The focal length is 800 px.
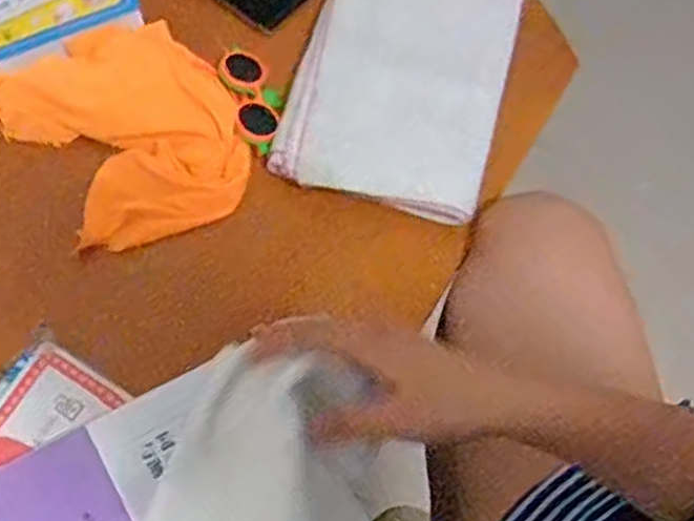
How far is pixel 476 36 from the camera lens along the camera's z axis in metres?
0.747

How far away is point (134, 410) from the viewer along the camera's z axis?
552 mm

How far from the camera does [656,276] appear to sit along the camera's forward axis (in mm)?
790

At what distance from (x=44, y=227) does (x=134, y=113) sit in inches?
5.02

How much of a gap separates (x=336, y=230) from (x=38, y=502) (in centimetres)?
33.0

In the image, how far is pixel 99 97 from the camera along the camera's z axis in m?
0.692

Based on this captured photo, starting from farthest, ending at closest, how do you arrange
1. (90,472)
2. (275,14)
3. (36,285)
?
(275,14), (36,285), (90,472)

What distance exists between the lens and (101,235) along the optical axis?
65.2 cm

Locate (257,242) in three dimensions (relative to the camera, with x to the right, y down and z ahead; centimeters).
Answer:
(-7.9, -1.5, 68.6)

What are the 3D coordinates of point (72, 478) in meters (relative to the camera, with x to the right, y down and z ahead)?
(-0.196, 0.155, 0.537)

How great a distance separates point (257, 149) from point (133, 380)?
0.737ft

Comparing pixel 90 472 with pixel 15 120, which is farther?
pixel 15 120

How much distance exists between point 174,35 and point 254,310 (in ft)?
0.915

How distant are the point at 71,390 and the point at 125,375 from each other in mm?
81

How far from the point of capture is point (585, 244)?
2.213ft

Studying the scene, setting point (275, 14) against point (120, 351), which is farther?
point (275, 14)

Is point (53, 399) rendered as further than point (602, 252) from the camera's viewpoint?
No

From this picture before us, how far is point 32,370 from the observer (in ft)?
1.887

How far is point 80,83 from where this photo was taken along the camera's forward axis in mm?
692

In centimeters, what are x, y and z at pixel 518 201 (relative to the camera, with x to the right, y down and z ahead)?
(13.5, -4.6, 68.7)

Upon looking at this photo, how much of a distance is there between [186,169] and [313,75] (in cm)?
13.7

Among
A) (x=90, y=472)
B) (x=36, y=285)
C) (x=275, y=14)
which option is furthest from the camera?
(x=275, y=14)

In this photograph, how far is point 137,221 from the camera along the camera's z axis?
662 millimetres
